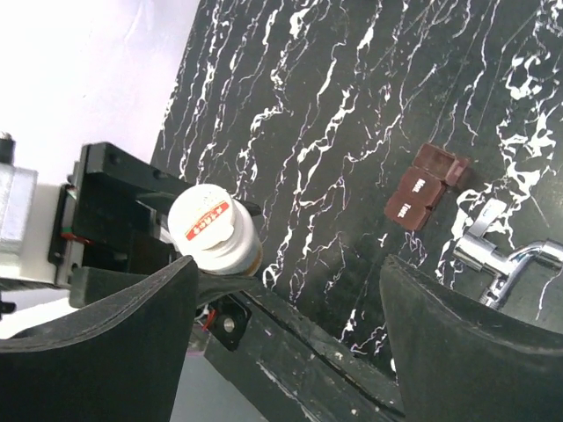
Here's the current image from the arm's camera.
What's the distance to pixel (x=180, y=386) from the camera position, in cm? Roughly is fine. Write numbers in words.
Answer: sixty-two centimetres
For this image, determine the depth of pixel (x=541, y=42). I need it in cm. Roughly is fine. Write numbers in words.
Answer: thirty-four centimetres
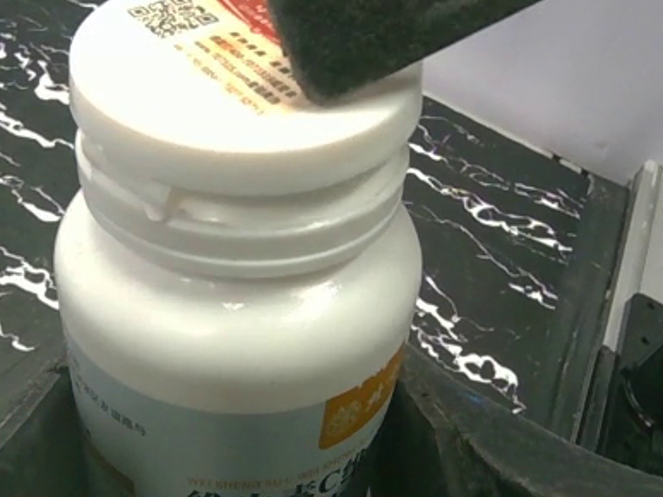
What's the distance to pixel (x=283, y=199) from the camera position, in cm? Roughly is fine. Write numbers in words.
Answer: seven centimetres
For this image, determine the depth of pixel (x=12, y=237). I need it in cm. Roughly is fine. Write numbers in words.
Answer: forty-six centimetres
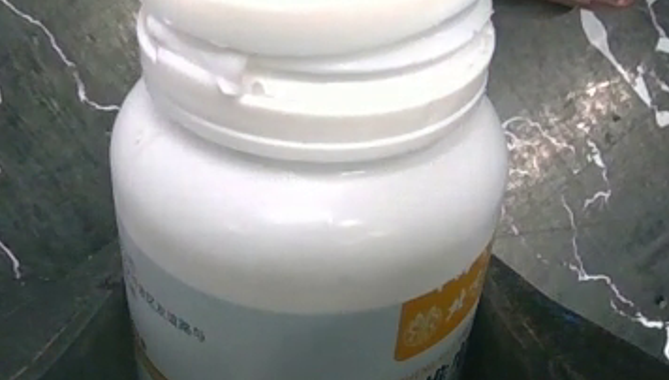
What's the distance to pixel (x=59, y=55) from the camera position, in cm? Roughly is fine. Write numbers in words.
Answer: seventeen centimetres
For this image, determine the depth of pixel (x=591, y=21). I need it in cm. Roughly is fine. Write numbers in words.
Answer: nineteen centimetres
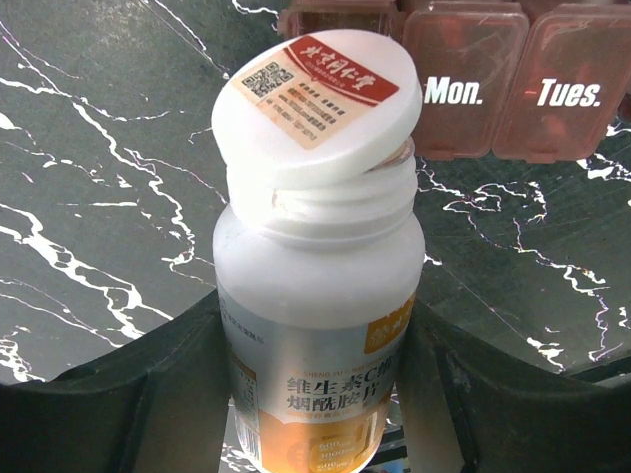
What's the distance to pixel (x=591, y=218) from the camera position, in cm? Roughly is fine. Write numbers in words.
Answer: sixteen centimetres
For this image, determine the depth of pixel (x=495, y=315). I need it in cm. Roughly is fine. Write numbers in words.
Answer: twenty-one centimetres
